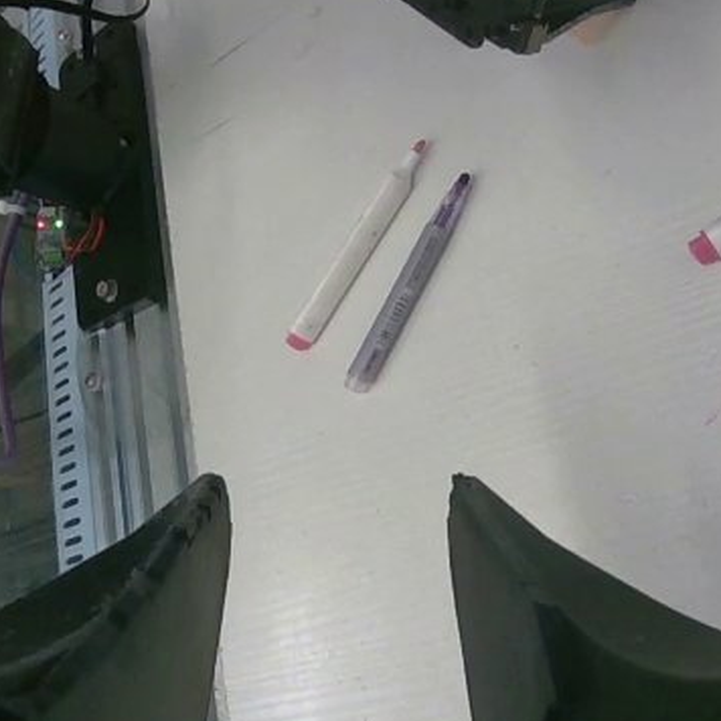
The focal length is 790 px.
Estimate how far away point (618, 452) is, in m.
0.288
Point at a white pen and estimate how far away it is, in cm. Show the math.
Position in the image: (373, 221)
Endpoints: (296, 347), (426, 141)
Span in the image = √((426 − 296)² + (347 − 141)²) = 244 px
Actual span ≈ 11.0 cm
Distance from the camera = focal length × actual span ÷ span in the image = 790 × 11.0 ÷ 244 = 35.6 cm
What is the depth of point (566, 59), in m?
0.321
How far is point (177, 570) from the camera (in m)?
0.100
